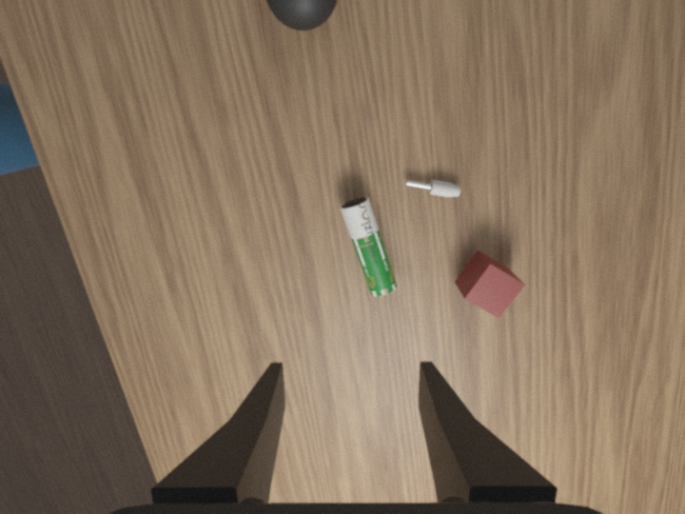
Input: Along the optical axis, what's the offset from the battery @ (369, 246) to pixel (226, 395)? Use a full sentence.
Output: The depth of pixel (226, 395) exceeds that of the battery @ (369, 246) by 65 mm.
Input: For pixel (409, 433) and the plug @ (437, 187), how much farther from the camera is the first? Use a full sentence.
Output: Taking the plug @ (437, 187) as the reference, pixel (409, 433) is farther away by 83 mm.
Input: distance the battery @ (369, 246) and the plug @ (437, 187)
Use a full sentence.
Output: As the crow flies, the battery @ (369, 246) to the plug @ (437, 187) is 61 mm.
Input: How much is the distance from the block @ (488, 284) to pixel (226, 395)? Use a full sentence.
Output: The actual distance between the block @ (488, 284) and pixel (226, 395) is close to 230 mm.
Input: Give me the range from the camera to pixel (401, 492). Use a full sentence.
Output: Pixel (401, 492) sits 426 mm from the camera.
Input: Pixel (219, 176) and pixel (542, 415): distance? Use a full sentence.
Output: Measured in 3D, the distance from pixel (219, 176) to pixel (542, 415) is 330 mm.
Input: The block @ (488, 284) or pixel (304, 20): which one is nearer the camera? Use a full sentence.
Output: The nearer to the camera, of the block @ (488, 284) and pixel (304, 20), is pixel (304, 20).
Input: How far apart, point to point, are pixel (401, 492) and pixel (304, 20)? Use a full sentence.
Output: A straight line from pixel (401, 492) to pixel (304, 20) would be 393 mm long.
